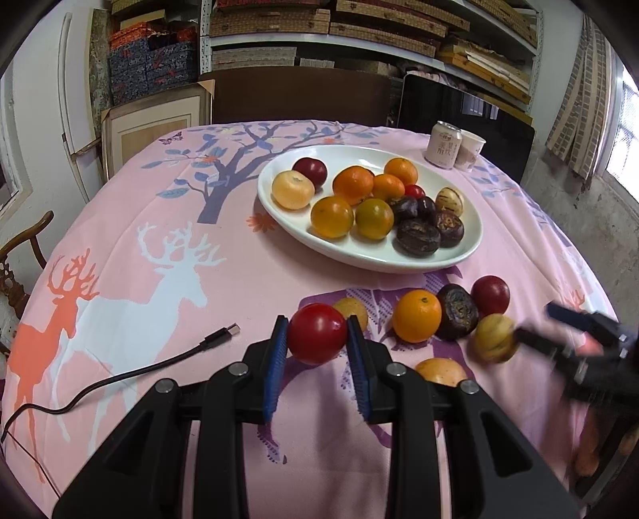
Operator: Which is more close to camera, point x=203, y=111 or point x=201, y=210?
Robot: point x=201, y=210
Operator: Estimate depth: point x=332, y=290. A rough figure will do.
Robot: about 20 cm
Operator: Guess how far point x=503, y=226 is from the lens. A rough figure will do.
Robot: about 30 cm
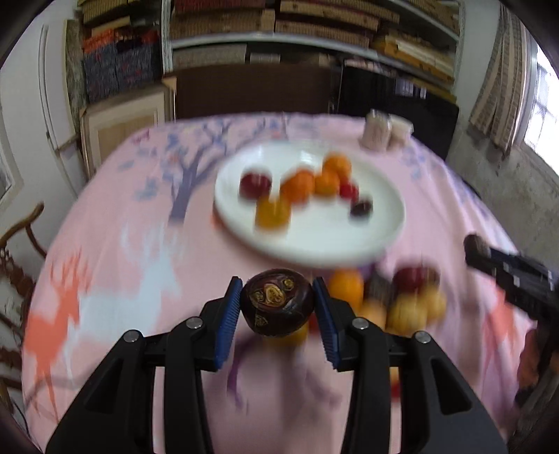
Operator: Which is more close to camera, point x=419, y=307 or point x=357, y=77?
Robot: point x=419, y=307
Operator: Estimate depth: point x=339, y=196. A rough figure will do.
Robot: about 30 cm
Operator: Guess how far point x=411, y=391 is from the lens. A rough figure will do.
Robot: about 4 cm
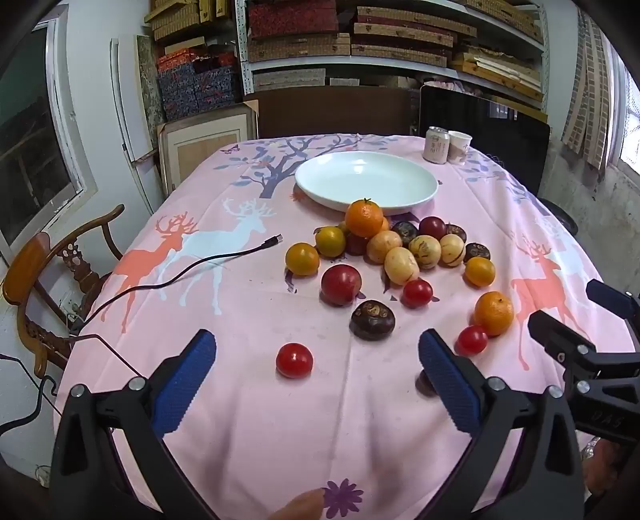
Operator: Which is more close to camera, point x=251, y=56 or point x=120, y=326?
Robot: point x=120, y=326
Operator: Estimate depth: point x=415, y=388. A rough figure will do.
Robot: about 18 cm
Operator: Guess how far point x=412, y=216 is from the lens. A rough figure will do.
Robot: about 36 cm
